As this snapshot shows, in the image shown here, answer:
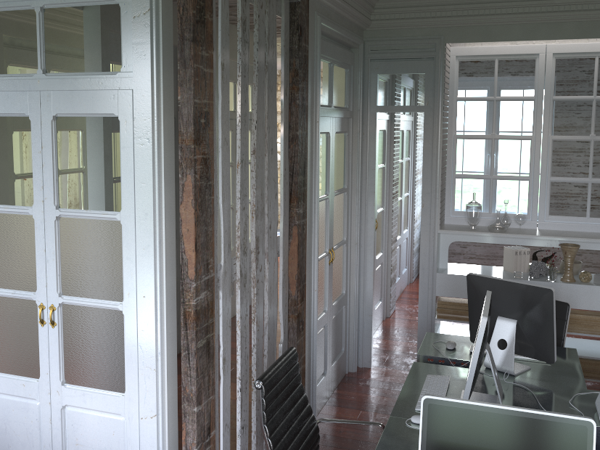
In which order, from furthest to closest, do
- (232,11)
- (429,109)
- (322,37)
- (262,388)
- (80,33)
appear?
(232,11) → (429,109) → (322,37) → (80,33) → (262,388)

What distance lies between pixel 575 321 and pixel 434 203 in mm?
1367

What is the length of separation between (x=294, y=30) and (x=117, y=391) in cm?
215

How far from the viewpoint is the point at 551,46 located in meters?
4.97

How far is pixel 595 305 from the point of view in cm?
484

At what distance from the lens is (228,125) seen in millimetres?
2895

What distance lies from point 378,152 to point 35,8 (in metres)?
3.80

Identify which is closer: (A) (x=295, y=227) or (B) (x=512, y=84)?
(A) (x=295, y=227)

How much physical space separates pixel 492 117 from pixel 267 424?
354cm

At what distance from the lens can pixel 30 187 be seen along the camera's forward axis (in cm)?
313

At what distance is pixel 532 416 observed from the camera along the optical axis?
1.88 m

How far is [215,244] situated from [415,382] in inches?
50.7

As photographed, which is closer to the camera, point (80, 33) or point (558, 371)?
point (80, 33)

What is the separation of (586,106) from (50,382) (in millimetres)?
4245

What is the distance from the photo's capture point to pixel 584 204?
5.09 meters

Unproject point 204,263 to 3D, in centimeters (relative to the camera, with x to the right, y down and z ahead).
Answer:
(-39, 16, 266)

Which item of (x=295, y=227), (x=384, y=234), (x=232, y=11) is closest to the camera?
(x=295, y=227)

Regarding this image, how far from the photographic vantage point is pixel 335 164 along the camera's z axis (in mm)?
4730

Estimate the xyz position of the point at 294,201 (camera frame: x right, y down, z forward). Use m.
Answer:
(-0.03, -0.14, 3.76)

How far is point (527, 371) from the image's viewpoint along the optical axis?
11.4 ft

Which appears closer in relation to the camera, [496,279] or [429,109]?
[496,279]

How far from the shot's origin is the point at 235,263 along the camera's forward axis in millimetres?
3102

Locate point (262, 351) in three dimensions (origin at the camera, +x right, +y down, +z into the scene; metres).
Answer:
(-0.20, 0.68, 3.48)
